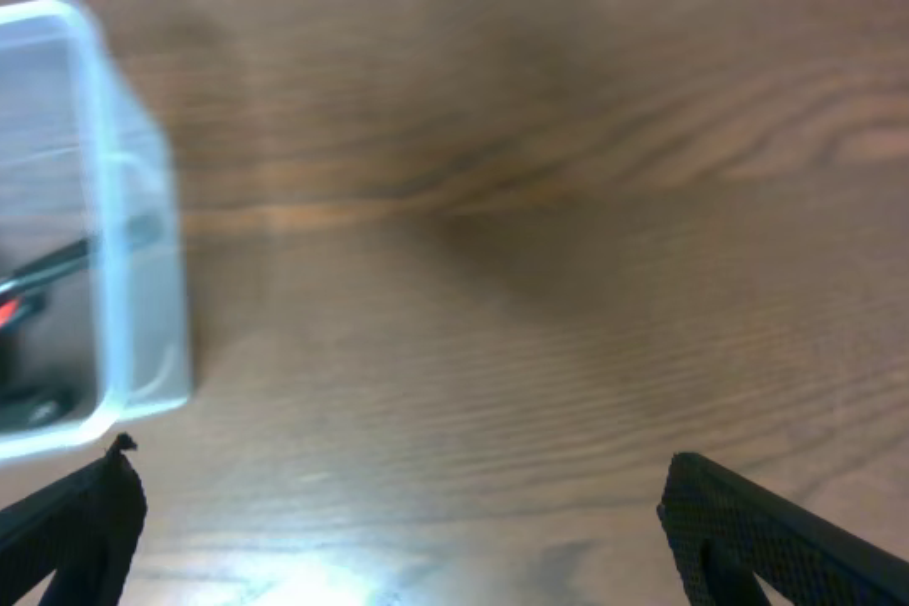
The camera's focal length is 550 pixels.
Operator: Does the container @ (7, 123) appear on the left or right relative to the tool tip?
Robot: Left
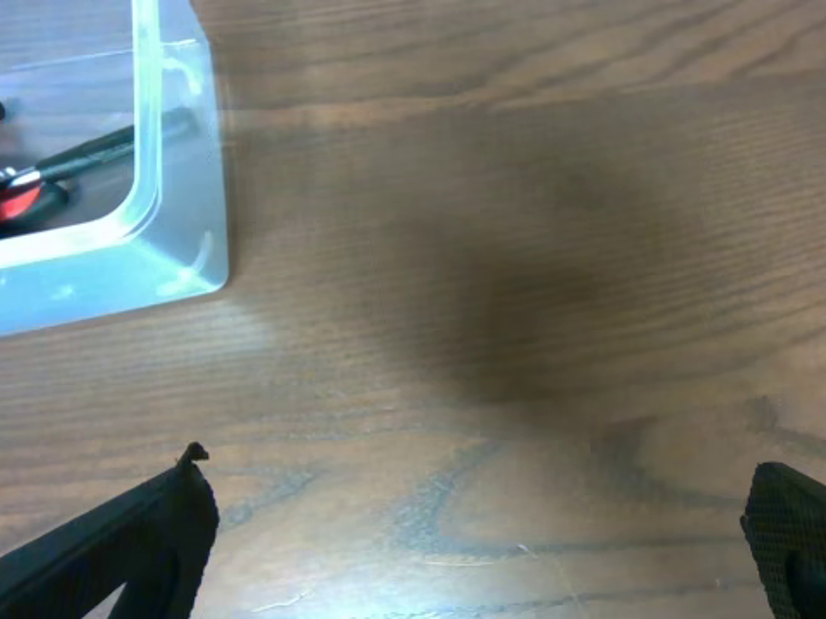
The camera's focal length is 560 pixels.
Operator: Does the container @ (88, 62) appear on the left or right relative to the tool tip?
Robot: Left
